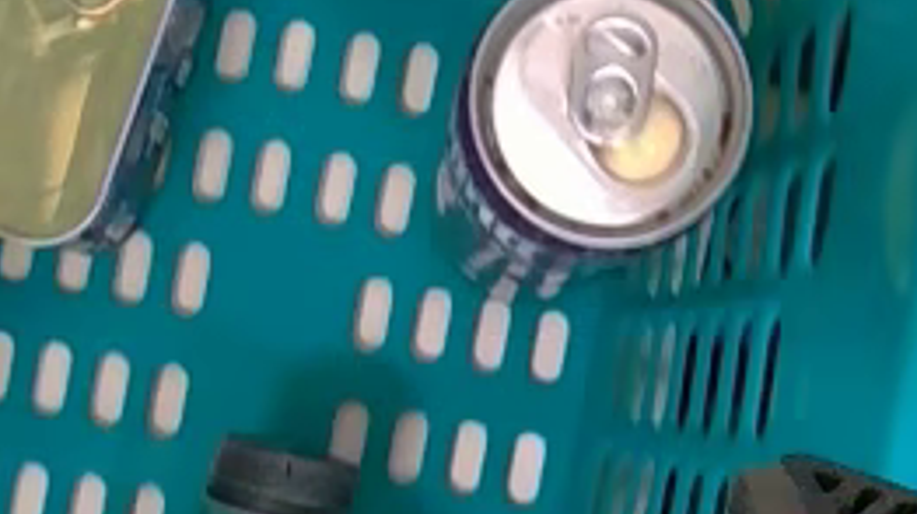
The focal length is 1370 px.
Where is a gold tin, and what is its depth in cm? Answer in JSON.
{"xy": [71, 40], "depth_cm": 36.6}
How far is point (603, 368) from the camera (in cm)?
39.2
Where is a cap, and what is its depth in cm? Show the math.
Position in the image: (271, 480)
Opposite edges: (213, 465), (352, 501)
Span in pixels = √((352 − 213)² + (501 − 465)²) = 144 px
Real span ≈ 3.8 cm
Depth = focal length × real span / span in pixels = 1370 × 3.8 / 144 = 36.2 cm
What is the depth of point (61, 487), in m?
0.41
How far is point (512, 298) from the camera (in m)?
0.41
